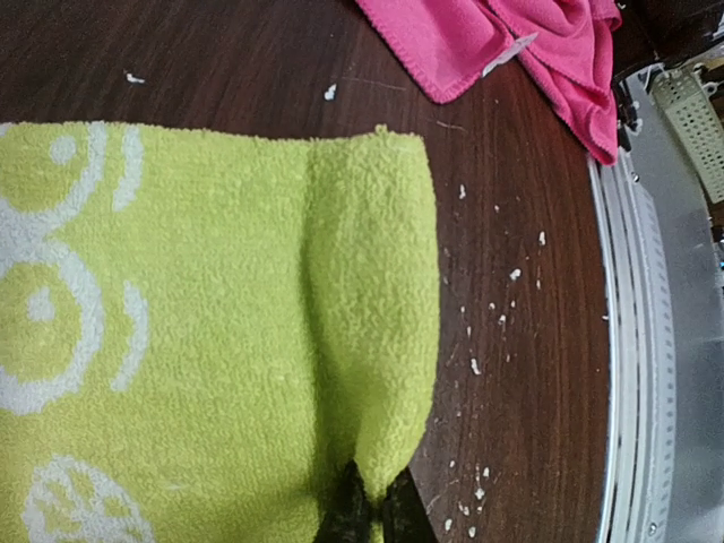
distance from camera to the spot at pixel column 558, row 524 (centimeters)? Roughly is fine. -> roughly 14 centimeters
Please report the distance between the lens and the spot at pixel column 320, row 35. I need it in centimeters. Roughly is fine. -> roughly 13 centimeters
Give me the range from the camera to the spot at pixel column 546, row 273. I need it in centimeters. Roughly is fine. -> roughly 17 centimeters
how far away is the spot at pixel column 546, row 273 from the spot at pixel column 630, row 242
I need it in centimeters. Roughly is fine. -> roughly 13 centimeters
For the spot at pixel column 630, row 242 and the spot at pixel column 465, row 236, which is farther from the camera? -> the spot at pixel column 630, row 242
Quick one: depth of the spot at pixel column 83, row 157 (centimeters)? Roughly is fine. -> roughly 7 centimeters
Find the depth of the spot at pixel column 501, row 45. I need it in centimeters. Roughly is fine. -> roughly 16 centimeters
